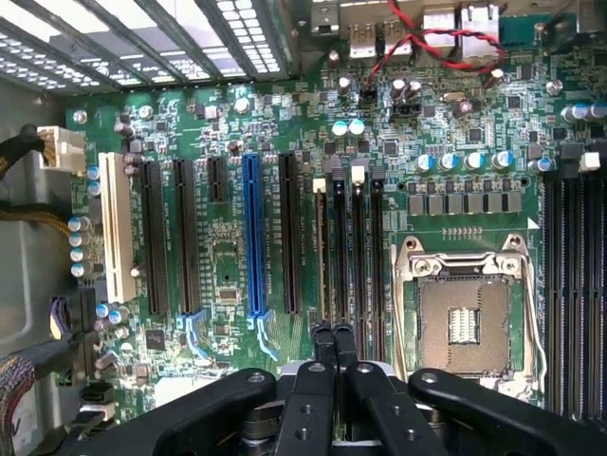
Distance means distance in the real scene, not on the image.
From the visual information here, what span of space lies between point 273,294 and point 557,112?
186mm

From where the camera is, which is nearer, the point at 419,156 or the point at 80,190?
the point at 419,156

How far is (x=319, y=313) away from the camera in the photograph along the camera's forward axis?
0.713 feet

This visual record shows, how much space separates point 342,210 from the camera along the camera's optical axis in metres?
0.209

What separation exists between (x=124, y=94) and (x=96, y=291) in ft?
0.391

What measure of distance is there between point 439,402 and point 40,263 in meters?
0.219

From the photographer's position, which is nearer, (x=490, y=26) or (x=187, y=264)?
(x=490, y=26)

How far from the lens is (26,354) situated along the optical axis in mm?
164

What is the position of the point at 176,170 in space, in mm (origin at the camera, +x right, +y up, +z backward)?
(-71, 35, -210)

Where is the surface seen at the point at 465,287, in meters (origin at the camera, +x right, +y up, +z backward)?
(0.090, -0.031, -0.207)

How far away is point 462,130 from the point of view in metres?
0.204

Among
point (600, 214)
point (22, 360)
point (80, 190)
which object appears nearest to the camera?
point (22, 360)

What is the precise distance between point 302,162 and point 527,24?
13.6cm

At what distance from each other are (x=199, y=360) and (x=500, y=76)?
23.1cm

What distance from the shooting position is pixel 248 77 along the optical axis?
0.209 meters

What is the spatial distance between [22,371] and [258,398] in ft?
0.411

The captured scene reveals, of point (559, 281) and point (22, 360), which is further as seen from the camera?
point (559, 281)

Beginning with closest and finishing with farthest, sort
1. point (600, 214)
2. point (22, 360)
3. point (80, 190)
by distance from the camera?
point (22, 360)
point (600, 214)
point (80, 190)

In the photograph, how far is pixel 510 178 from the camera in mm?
203

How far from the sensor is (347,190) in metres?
0.210

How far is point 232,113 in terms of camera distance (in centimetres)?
21.6

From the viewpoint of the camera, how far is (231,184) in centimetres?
21.8

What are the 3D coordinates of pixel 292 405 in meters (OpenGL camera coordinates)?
(-0.002, -0.040, -0.085)
